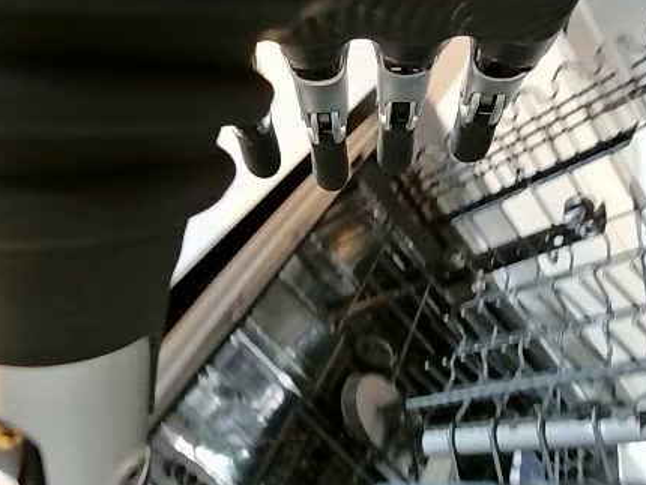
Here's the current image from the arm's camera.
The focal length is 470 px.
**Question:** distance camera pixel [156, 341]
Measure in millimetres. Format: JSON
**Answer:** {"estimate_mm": 71}

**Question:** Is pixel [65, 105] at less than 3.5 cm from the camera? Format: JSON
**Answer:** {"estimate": false}

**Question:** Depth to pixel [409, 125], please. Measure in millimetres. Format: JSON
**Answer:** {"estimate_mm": 188}

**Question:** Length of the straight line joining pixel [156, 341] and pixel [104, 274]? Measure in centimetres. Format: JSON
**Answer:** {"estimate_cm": 1.9}

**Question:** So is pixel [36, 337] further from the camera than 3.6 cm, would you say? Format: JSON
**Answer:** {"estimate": true}

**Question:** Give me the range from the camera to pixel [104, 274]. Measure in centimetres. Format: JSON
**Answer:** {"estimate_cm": 5.6}

